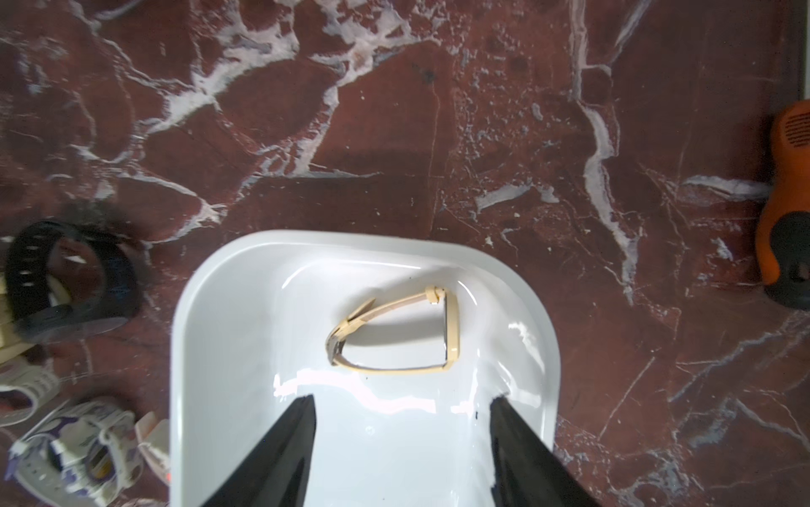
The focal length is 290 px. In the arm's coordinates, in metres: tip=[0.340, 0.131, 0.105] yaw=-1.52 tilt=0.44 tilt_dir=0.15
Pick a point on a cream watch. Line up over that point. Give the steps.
Cream watch: pixel (453, 334)
Where the gripper would land: (405, 333)
Offset right in the picture ≈ 0.025 m
Offset up in the picture ≈ 0.009 m
Picture right, in the arm's axes = (cos(yaw), sin(yaw)) = (cos(-1.52), sin(-1.52)) = (0.051, -0.999)
Picture up, in the arm's axes = (-sin(yaw), cos(yaw)) = (0.999, 0.051)
Move = offset right × picture right + offset up × picture up = 0.025 × (0.051, -0.999) + 0.009 × (0.999, 0.051) = (0.010, -0.025) m
New position = tip + move = (0.340, 0.131) + (0.010, -0.025) = (0.350, 0.106) m
Distance to move = √(0.010² + (-0.025)²) = 0.027 m
Lined up before the move (within 0.02 m)? 0.027 ≥ 0.02, so no
